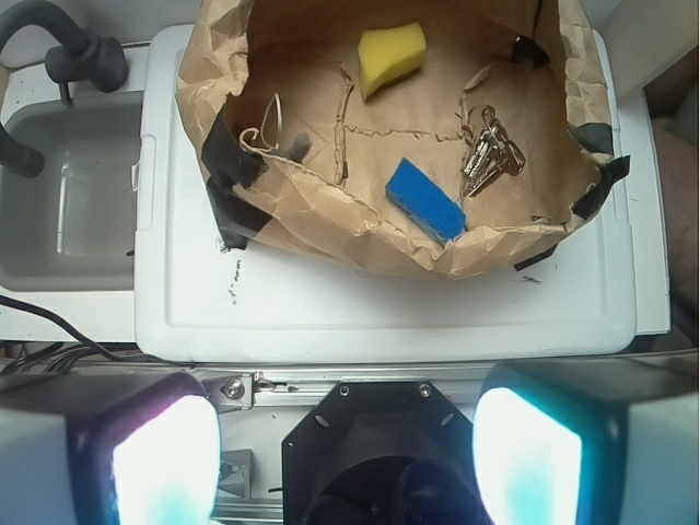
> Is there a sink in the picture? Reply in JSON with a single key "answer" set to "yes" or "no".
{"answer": "yes"}
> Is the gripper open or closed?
It is open.
> For the grey sink @ (77, 197) and the white tabletop @ (382, 306), which is farther from the camera?
The grey sink.
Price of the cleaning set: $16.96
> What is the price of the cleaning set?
$16.96
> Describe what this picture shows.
A robot gripper is held over a white surface where an open brown paper bag holds a few small items, with a basin and tap off to the left.
